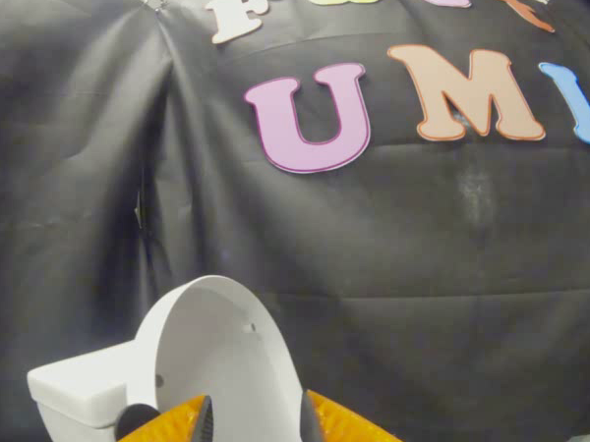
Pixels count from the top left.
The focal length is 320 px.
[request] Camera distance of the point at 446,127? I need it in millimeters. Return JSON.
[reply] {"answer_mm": 680}
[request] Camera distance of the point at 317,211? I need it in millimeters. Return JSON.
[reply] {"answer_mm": 765}
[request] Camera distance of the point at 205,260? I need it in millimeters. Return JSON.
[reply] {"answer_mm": 787}
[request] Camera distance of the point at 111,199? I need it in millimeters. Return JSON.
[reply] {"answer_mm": 588}
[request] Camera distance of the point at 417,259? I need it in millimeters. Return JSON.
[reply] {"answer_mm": 675}
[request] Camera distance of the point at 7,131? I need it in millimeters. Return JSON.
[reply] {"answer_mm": 421}
